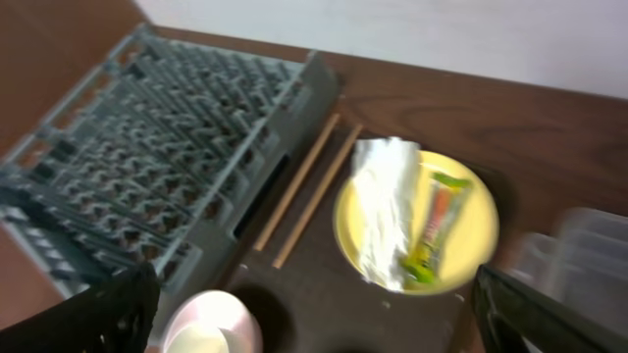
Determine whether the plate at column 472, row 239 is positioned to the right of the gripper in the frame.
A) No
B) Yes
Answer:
B) Yes
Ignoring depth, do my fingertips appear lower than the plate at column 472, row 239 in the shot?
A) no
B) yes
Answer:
B) yes
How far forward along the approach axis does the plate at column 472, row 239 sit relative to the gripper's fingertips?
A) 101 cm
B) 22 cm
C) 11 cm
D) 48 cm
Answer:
B) 22 cm
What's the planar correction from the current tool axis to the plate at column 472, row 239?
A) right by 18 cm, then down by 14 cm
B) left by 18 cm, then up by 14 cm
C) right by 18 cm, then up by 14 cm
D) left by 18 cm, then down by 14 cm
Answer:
A) right by 18 cm, then down by 14 cm
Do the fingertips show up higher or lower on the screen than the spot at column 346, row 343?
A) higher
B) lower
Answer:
A) higher
